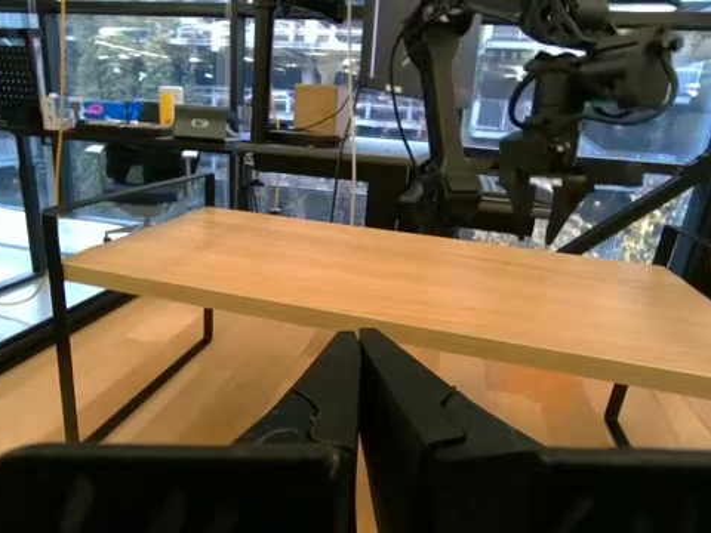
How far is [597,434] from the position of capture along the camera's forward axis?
429 mm

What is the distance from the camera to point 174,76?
2.770 m

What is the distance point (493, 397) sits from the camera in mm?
466

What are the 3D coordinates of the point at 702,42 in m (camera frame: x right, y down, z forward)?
(1.837, -1.192, 2.708)

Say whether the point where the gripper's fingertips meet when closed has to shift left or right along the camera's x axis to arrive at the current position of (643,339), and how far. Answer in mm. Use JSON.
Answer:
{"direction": "right", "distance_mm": 145}

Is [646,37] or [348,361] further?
[646,37]

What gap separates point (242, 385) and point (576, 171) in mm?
427

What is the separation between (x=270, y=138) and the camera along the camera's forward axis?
1271mm

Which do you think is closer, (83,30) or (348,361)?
(348,361)

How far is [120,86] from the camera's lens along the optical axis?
281.7 centimetres

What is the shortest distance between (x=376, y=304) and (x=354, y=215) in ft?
3.016

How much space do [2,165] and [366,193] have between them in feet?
11.440

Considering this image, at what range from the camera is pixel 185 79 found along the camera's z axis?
276.8cm

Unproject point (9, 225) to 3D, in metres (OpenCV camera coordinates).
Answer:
(-2.480, -0.294, 3.219)

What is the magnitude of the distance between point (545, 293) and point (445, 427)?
0.270 meters

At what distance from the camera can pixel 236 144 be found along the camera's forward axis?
1.232m

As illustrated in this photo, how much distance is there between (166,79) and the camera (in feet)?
9.119

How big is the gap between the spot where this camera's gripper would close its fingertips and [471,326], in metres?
0.154

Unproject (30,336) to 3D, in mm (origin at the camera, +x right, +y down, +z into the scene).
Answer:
(-320, 69, 442)

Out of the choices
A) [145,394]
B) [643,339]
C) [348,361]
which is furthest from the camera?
[145,394]

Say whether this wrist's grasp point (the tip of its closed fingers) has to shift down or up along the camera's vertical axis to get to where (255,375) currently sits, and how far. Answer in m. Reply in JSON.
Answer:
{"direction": "down", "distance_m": 0.084}

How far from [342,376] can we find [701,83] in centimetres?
343.2

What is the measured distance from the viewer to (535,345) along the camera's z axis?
0.238 m

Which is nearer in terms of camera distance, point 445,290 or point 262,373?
point 445,290

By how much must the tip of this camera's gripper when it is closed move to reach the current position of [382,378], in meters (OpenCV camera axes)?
(0.004, -0.002, -0.030)

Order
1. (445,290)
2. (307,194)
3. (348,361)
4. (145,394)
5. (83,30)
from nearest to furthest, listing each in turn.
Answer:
(348,361) < (445,290) < (145,394) < (307,194) < (83,30)

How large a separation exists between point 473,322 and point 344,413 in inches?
7.87
